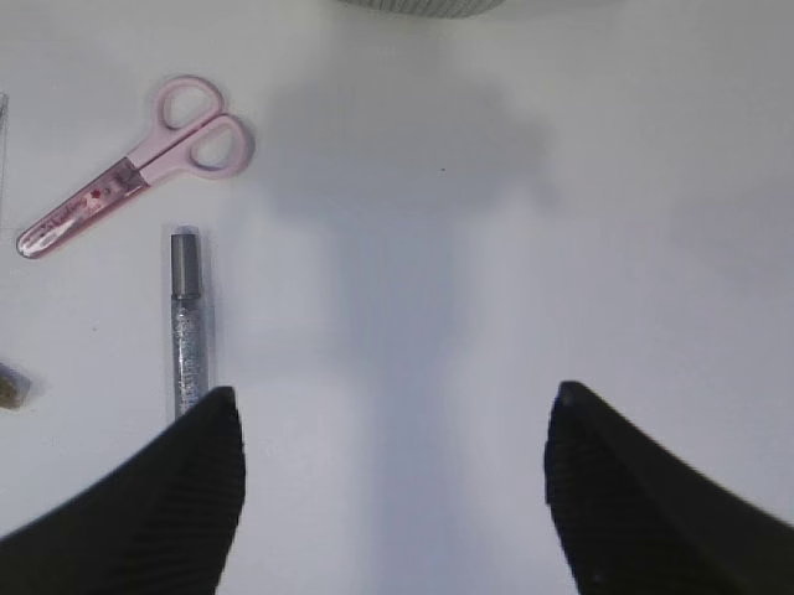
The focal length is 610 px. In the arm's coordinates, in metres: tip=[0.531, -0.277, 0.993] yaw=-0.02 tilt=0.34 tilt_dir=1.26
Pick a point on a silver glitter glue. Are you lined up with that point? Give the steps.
Silver glitter glue: at (185, 324)
Going straight down, the gripper lands at: (348, 285)
Offset right in the picture ~ -0.081 m
Offset up in the picture ~ -0.016 m
Picture right, in the arm's axes = (cos(yaw), sin(yaw)) = (cos(-0.02), sin(-0.02)) = (1.000, -0.020)
Picture up, in the arm's axes = (-sin(yaw), cos(yaw)) = (0.020, 1.000)
Move = offset right * picture right + offset up * picture up = -0.081 * (1.000, -0.020) + (-0.016) * (0.020, 1.000) = (-0.081, -0.014) m
Goal = tip + move = (0.531, -0.277) + (-0.081, -0.014) = (0.450, -0.291) m
Length of the move = sqrt((-0.081)**2 + (-0.014)**2) = 0.082 m
Lined up (within 0.02 m)? 0.082 >= 0.02, so no
